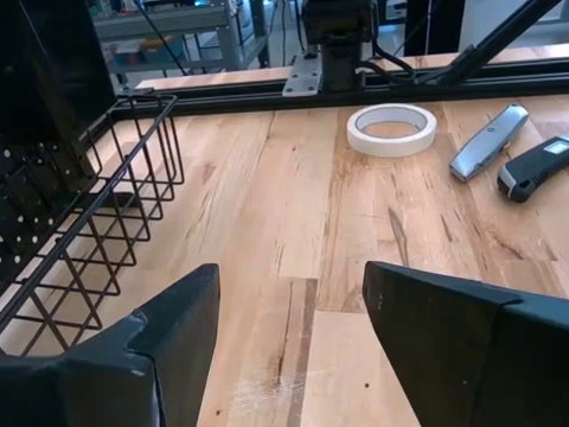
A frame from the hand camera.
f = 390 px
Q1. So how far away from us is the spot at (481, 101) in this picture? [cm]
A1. 49.5 cm

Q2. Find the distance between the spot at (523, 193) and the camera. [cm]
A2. 33.2 cm

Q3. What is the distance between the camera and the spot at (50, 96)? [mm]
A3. 258 mm

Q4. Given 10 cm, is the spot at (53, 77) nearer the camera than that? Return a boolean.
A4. false

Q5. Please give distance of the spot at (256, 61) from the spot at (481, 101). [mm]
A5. 2013 mm

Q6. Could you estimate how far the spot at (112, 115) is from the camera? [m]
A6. 0.594 m

